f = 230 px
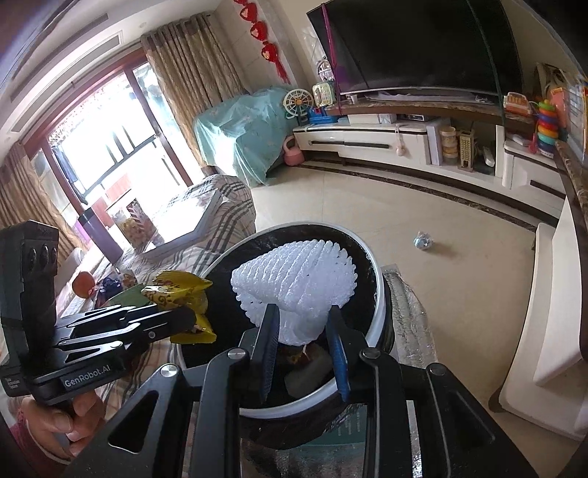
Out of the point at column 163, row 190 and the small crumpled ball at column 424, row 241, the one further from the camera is the point at column 163, row 190.
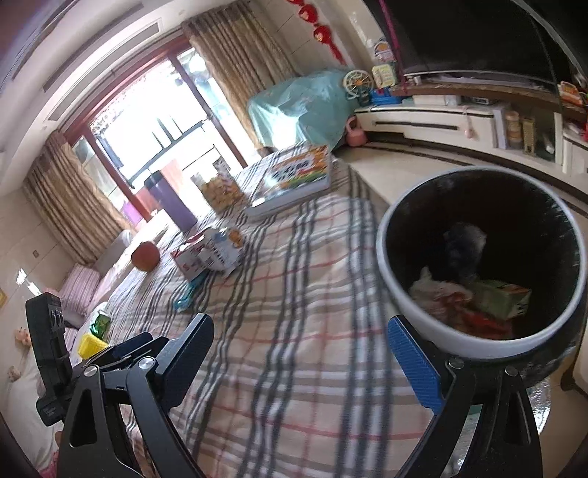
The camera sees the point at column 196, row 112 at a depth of 303.4 cm.
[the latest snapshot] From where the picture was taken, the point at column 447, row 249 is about 22.7 cm away.
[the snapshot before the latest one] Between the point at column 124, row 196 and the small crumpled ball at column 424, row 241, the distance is 97.8 cm.
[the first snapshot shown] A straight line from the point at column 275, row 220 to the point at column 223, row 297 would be 110.6 cm long.
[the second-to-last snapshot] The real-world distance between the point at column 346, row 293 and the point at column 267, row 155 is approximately 180.8 cm.
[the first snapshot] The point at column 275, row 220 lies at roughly 132.9 cm from the camera.
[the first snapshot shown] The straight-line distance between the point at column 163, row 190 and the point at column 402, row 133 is 378.0 cm.
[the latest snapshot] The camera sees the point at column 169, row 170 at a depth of 323.9 cm.
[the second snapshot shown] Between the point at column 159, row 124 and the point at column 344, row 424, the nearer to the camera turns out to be the point at column 344, row 424.
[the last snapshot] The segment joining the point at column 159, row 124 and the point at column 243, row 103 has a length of 199.1 cm.
